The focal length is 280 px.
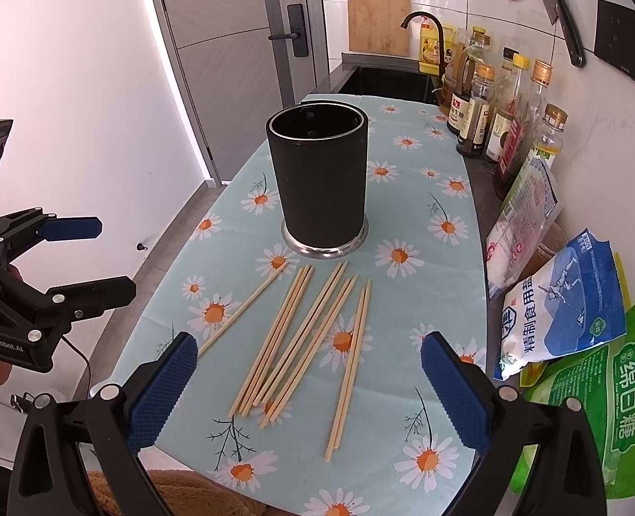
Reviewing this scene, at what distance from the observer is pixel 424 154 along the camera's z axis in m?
0.490

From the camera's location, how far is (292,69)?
112.4 cm

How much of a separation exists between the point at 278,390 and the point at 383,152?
0.445 m

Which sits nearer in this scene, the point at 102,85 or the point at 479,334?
the point at 479,334

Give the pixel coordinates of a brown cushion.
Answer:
[184, 505]

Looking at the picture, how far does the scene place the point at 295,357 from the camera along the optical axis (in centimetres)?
27.6

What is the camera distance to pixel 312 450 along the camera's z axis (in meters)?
0.216

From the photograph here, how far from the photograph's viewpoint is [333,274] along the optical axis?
1.100 feet

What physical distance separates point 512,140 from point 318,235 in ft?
1.170

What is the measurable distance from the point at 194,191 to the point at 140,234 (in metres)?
0.555

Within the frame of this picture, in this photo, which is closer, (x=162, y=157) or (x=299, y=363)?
(x=299, y=363)

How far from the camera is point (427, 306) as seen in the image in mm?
301

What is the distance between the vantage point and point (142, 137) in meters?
1.234

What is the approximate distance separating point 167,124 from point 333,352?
5.626 feet

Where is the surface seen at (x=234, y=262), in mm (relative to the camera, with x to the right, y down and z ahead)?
(-111, 6, 360)

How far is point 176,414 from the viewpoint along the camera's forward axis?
237 mm

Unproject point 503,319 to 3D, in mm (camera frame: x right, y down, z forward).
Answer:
(214, 70, 260)

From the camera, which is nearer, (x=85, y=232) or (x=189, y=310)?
(x=85, y=232)

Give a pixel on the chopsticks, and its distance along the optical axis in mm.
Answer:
[298, 342], 285 mm
